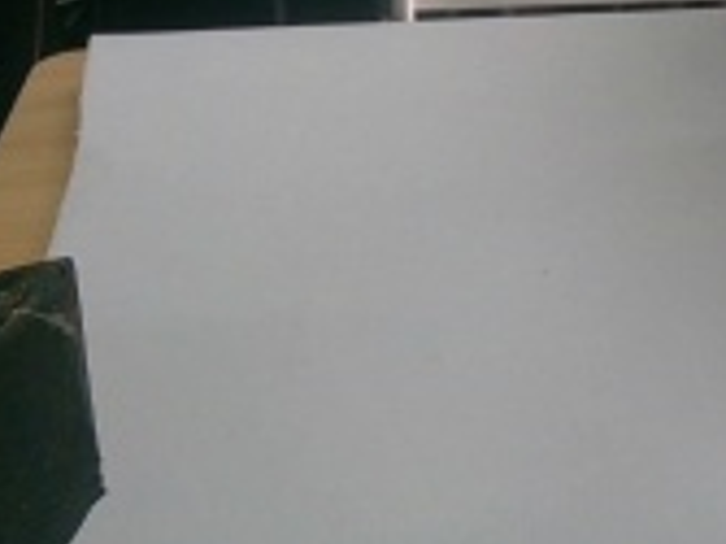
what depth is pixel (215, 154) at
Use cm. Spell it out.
thirty-two centimetres

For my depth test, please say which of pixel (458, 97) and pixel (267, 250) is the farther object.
pixel (458, 97)

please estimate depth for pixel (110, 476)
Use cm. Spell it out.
nineteen centimetres

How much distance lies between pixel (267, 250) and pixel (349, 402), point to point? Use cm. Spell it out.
seven centimetres

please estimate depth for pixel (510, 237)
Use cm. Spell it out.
twenty-seven centimetres

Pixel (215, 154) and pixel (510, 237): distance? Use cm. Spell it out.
eleven centimetres

